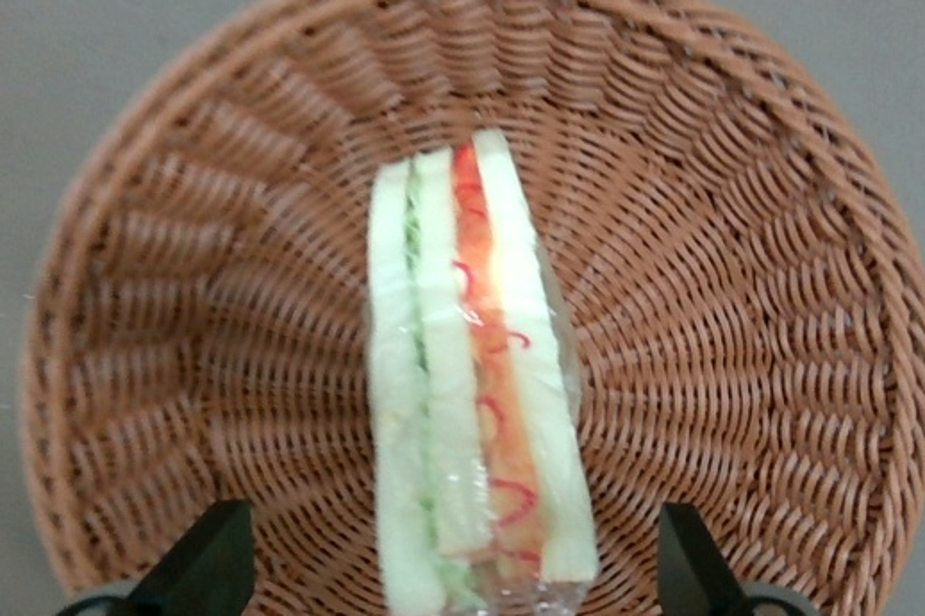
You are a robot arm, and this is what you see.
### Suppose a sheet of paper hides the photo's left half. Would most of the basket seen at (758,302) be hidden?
no

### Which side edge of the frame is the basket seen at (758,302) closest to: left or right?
right

